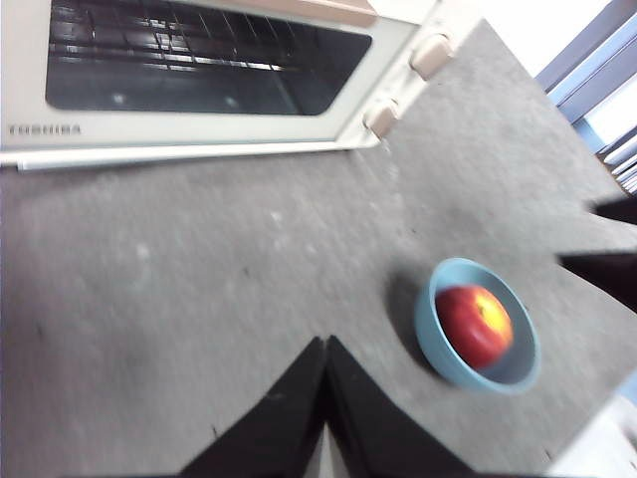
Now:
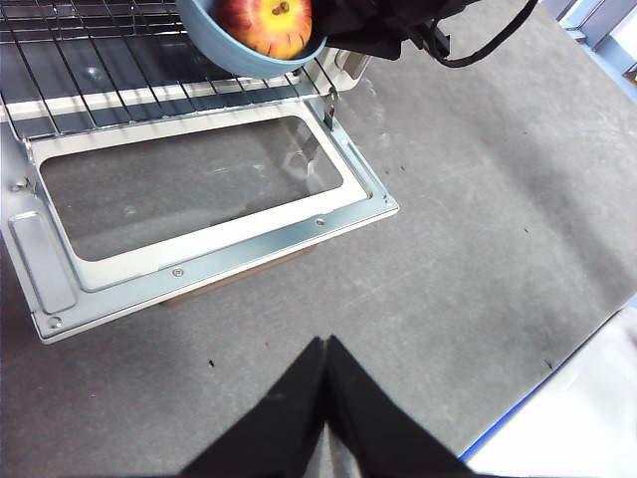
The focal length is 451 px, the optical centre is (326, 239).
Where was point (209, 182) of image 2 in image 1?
[224, 226]
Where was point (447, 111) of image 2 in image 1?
[455, 178]
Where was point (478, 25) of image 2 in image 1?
[484, 98]
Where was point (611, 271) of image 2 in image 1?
[603, 356]
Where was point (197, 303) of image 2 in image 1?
[202, 359]
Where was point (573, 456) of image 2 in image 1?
out of view
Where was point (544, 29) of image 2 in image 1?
[542, 109]
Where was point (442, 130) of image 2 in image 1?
[450, 197]
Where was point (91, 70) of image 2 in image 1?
[115, 95]
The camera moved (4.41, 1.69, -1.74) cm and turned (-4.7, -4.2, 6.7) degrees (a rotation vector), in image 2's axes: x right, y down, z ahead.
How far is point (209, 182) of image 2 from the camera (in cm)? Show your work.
Match in image 1: (224, 226)
Lens distortion: small
Without the rotation = (224, 226) rotated by (4.7, 4.2, -6.7) degrees = (255, 199)
Disparity in x = 255 − 209 = 46 px
Pixels from centre = 255 − 326 = -71 px
Depth = (focal length × move right − pixels from centre × move ahead) ÷ disparity = (451 × 4.41 − (-71) × (-1.74)) ÷ 46 = (1988.91 − 123.54) ÷ 46 = 1865.37 ÷ 46 = 40.6 cm
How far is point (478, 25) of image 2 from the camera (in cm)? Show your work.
Match in image 1: (484, 98)
Lens distortion: small
Without the rotation = (484, 98) rotated by (4.7, 4.2, -6.7) degrees = (507, 31)
Disparity in x = 507 − 478 = 29 px
Pixels from centre = 507 − 326 = 181 px
Depth = (focal length × move right − pixels from centre × move ahead) ÷ disparity = (451 × 4.41 − 181 × (-1.74)) ÷ 29 = (1988.91 − (-314.94)) ÷ 29 = 2303.85 ÷ 29 = 79.4 cm
